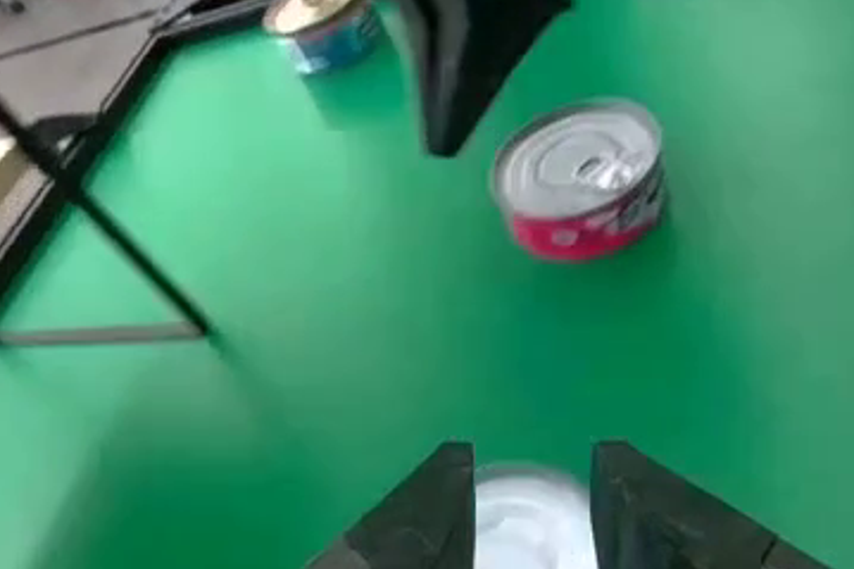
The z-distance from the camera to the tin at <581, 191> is 36.4 centimetres.
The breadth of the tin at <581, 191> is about 7.7 centimetres.
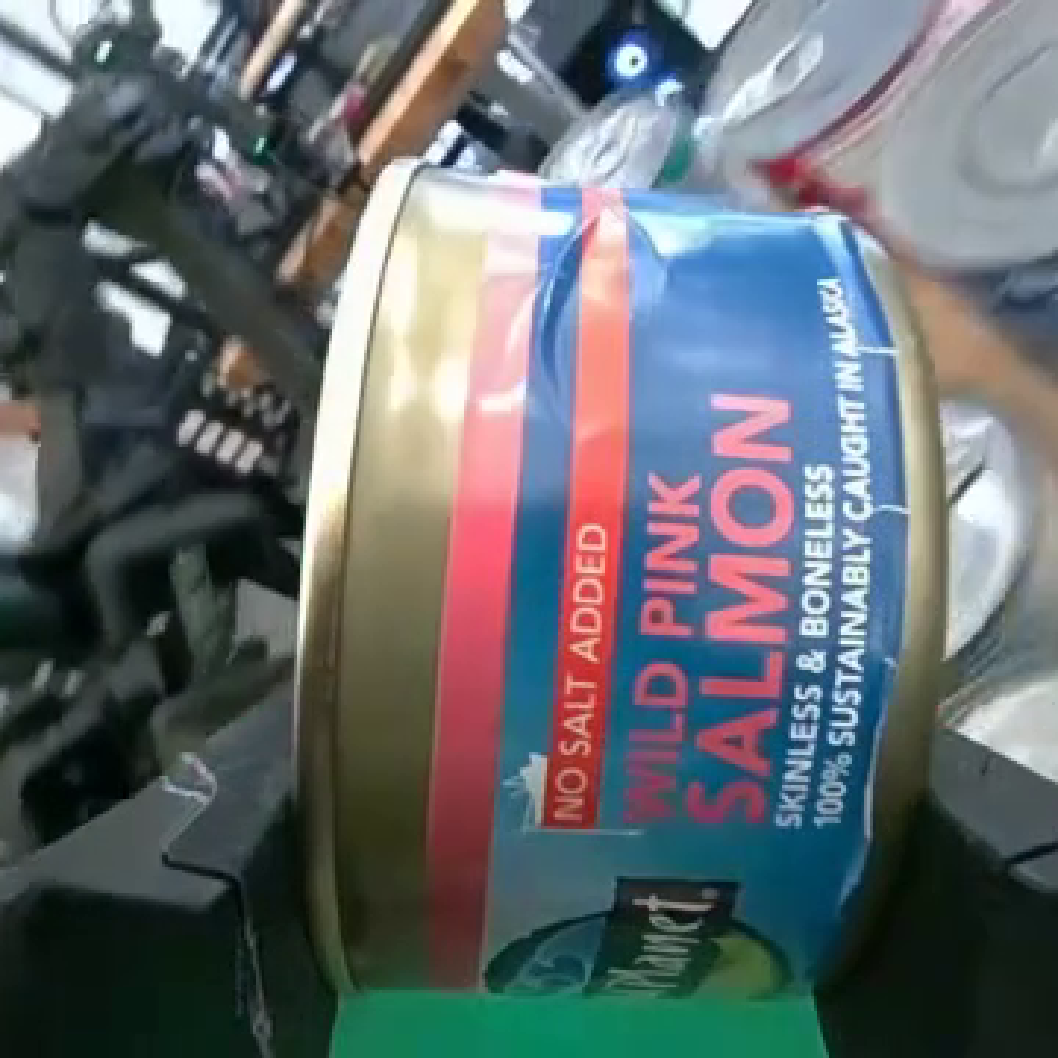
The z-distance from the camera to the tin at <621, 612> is 6.9 centimetres.
